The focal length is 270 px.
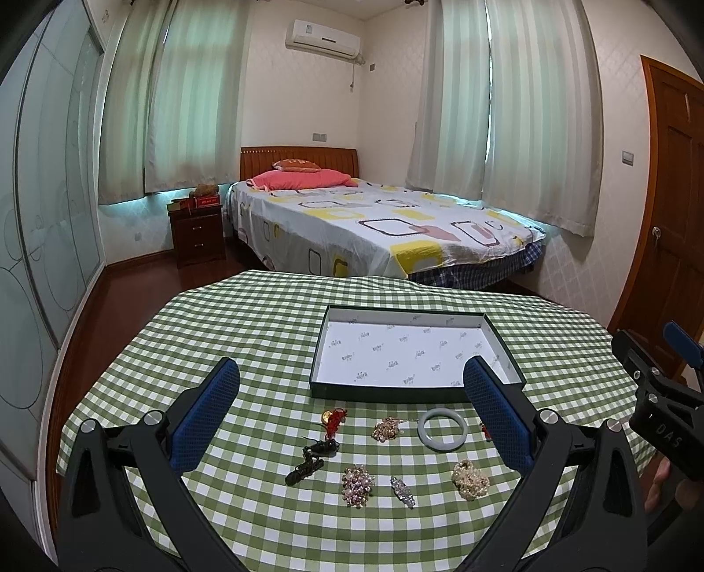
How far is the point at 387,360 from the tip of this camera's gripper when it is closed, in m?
0.336

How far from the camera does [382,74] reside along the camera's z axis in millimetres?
2335

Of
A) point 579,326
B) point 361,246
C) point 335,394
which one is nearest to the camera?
point 335,394

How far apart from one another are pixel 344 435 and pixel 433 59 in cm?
269.0

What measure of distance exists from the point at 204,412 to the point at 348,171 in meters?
3.202

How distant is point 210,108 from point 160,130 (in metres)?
0.496

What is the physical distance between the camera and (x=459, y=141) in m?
1.835

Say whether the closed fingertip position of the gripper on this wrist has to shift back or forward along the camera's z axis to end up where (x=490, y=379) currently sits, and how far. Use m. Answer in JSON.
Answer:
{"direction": "back", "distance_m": 0.039}

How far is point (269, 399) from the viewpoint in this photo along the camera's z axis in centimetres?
35.2

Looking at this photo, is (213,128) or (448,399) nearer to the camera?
(448,399)

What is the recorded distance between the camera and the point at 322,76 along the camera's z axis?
235.3cm

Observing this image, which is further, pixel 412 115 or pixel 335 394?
pixel 412 115

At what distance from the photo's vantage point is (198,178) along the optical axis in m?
2.022

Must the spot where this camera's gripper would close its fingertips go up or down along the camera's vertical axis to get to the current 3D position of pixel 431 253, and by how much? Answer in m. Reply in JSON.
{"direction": "up", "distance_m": 0.135}

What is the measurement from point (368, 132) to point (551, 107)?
205.4 centimetres

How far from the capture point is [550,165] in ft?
4.312

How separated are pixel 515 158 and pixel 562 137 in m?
0.405

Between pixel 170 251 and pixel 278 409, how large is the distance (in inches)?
97.68

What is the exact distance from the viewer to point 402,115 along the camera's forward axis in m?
2.320

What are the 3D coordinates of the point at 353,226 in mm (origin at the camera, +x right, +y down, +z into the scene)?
(5, -207, 968)

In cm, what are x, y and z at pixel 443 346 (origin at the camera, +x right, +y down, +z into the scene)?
(17.0, 11.8, 48.2)

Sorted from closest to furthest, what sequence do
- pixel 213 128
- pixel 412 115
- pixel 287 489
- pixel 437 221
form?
pixel 287 489, pixel 437 221, pixel 213 128, pixel 412 115

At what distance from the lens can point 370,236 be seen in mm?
868

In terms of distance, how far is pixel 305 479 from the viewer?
24.6 centimetres

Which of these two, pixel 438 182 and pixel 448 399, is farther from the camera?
pixel 438 182

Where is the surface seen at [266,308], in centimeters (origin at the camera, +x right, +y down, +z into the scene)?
(-19.0, 5.3, 57.7)

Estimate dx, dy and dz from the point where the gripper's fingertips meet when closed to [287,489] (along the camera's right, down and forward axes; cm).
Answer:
(-7.2, 19.2, 9.9)
